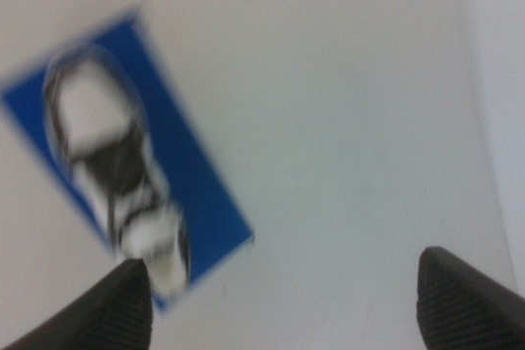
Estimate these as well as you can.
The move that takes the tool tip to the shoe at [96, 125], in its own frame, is 10.9 cm to the left, 0.2 cm up and 15.4 cm forward.
